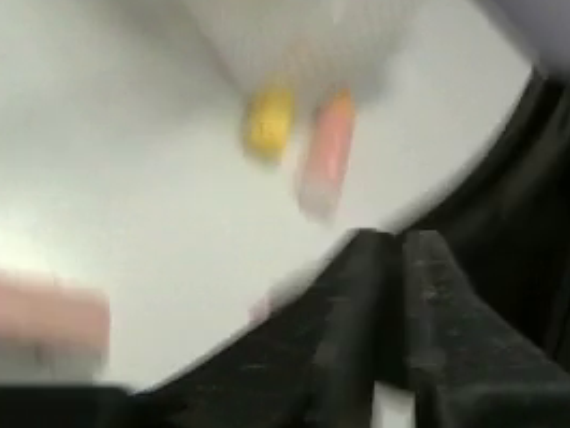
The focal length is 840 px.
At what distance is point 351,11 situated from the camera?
48.3 cm

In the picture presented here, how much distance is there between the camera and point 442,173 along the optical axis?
1.854ft

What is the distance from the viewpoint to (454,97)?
2.023 ft

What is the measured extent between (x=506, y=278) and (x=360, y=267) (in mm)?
121

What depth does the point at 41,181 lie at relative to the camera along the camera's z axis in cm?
42.6

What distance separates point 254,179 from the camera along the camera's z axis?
485mm

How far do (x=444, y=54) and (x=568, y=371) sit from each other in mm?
448

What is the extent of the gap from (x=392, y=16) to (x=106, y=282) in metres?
0.242

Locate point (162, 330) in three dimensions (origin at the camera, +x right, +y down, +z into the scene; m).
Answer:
(-0.055, 0.053, 0.413)

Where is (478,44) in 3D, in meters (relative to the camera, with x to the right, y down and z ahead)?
(0.159, -0.140, 0.672)

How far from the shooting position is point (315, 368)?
87 mm

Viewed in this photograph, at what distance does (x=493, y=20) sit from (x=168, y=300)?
424 millimetres

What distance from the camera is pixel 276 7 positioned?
465mm

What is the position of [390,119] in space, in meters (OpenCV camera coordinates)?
(0.072, -0.065, 0.568)

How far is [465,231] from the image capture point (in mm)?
231

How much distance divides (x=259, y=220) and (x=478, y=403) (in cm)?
43.8

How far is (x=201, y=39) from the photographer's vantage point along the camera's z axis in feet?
1.717

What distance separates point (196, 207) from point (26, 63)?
0.114 meters
